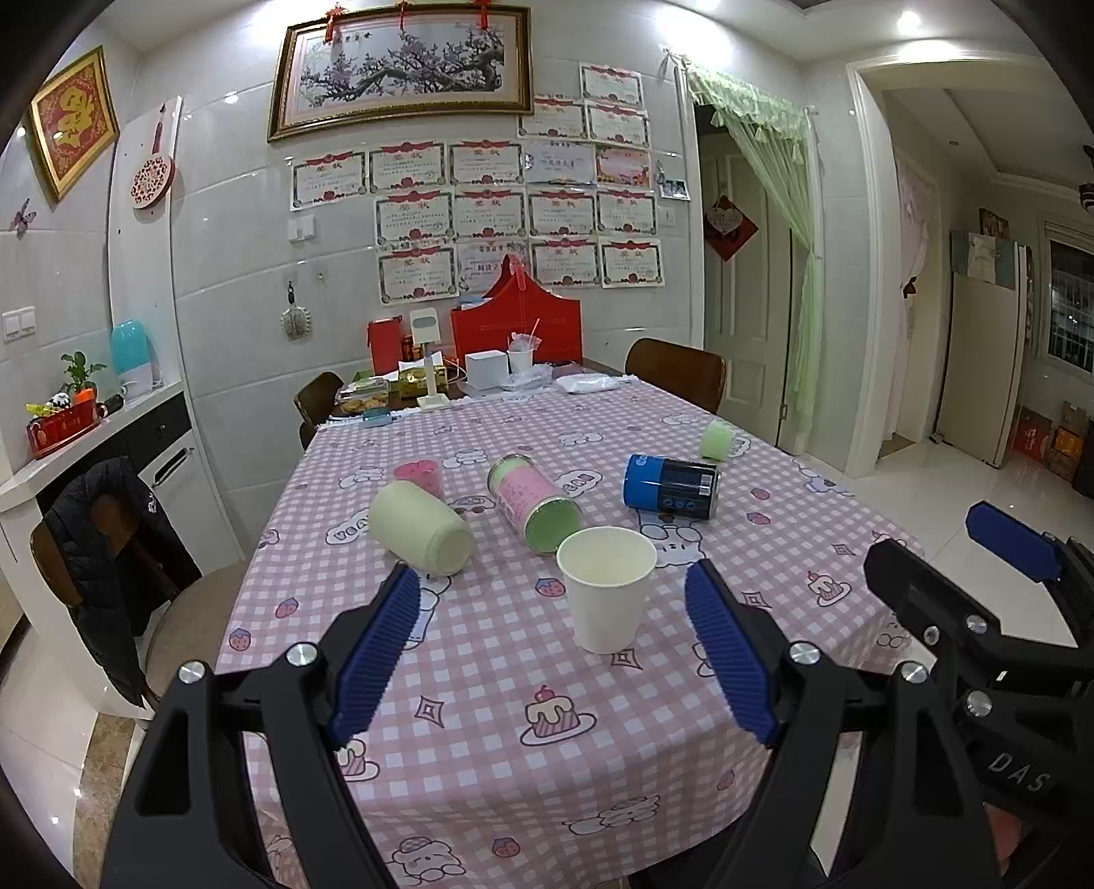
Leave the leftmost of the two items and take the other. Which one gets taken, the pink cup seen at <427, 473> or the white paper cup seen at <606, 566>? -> the white paper cup
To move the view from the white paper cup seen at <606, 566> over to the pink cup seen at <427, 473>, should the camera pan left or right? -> left
